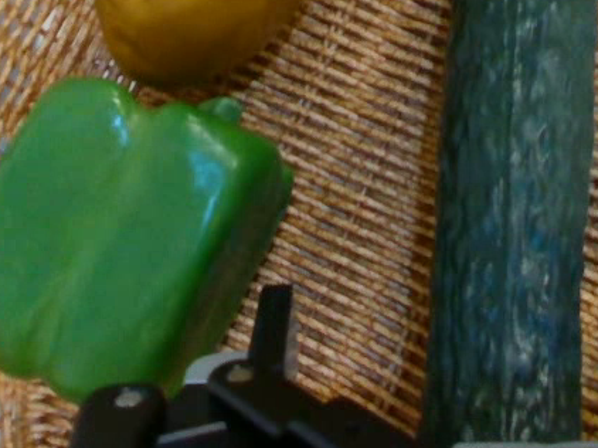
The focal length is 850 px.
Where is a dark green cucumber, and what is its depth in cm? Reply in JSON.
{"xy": [502, 383], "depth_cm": 18.0}
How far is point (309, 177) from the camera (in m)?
0.26
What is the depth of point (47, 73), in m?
0.27
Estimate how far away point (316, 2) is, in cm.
27.3
